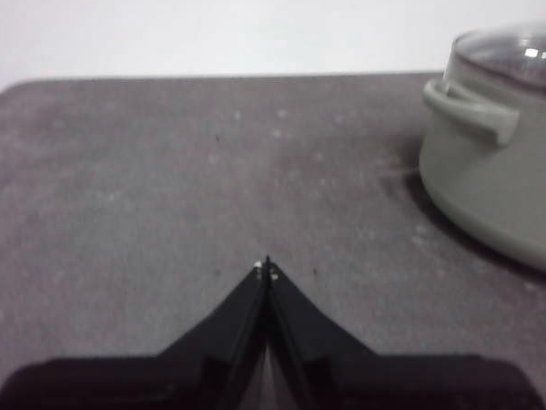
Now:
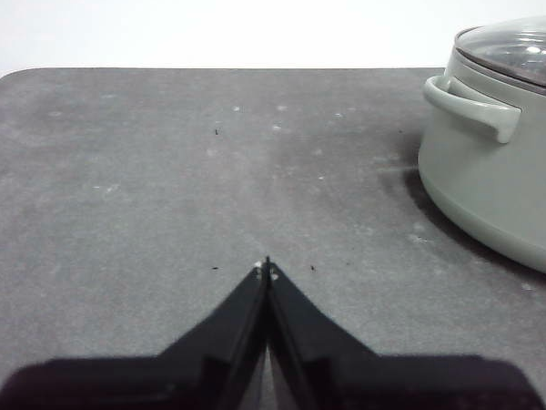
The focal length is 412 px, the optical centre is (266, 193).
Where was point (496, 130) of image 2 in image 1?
[495, 133]
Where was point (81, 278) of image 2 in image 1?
[84, 284]
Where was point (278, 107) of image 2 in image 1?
[278, 114]
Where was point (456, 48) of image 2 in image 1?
[455, 53]
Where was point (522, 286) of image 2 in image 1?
[525, 286]
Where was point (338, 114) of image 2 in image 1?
[339, 119]
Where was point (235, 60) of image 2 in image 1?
[235, 68]
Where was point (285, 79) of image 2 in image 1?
[285, 86]
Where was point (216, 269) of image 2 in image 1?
[218, 273]
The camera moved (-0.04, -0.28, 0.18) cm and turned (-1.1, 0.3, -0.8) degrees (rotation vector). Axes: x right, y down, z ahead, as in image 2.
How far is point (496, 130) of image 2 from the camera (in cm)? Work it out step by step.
Match in image 1: (495, 133)
Lens distortion: small
Without the rotation = (495, 133) rotated by (1.1, -0.3, 0.8) degrees = (494, 128)
Parallax in x = 494 − 496 = -2 px, too small to triangulate
Depth by eye ≈ 27.4 cm
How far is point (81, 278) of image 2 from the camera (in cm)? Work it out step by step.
Match in image 1: (84, 284)
Lens distortion: small
Without the rotation = (84, 284) rotated by (1.1, -0.3, 0.8) degrees = (81, 273)
Parallax in y = 273 − 278 = -5 px, too small to triangulate
Depth by eye ≈ 29.6 cm
